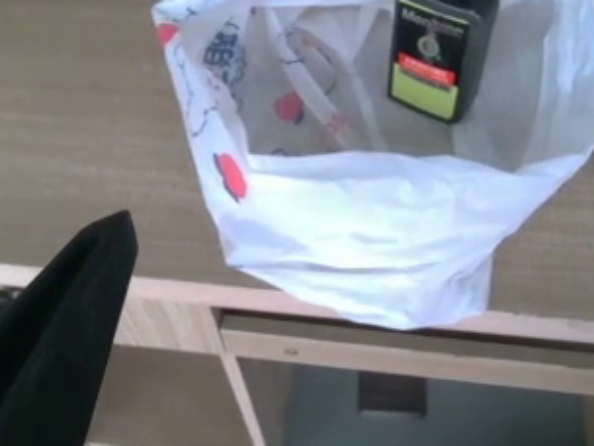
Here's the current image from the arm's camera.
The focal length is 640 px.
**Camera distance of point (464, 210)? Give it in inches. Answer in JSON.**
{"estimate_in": 14.0}

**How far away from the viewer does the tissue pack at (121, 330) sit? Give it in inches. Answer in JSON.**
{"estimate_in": null}

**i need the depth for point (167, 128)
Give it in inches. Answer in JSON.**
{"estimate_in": 19.6}

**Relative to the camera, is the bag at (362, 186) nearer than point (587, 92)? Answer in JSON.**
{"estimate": true}

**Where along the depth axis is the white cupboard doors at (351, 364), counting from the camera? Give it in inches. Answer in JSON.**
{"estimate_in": null}

